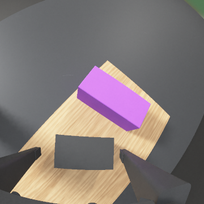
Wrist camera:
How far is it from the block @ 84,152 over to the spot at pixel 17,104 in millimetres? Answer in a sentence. The block @ 84,152 and the spot at pixel 17,104 sit about 176 millimetres from each other.
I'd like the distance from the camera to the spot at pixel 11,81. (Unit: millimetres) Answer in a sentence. The range from the camera to the spot at pixel 11,81 is 247 millimetres.
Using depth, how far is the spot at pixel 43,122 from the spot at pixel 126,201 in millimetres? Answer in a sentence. The straight-line distance between the spot at pixel 43,122 and the spot at pixel 126,201 is 247 millimetres.
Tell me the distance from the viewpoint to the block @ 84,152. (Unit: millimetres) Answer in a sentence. The depth of the block @ 84,152 is 178 millimetres.
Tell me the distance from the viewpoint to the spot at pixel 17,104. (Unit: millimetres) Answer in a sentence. From the lens, the spot at pixel 17,104 is about 237 millimetres away.
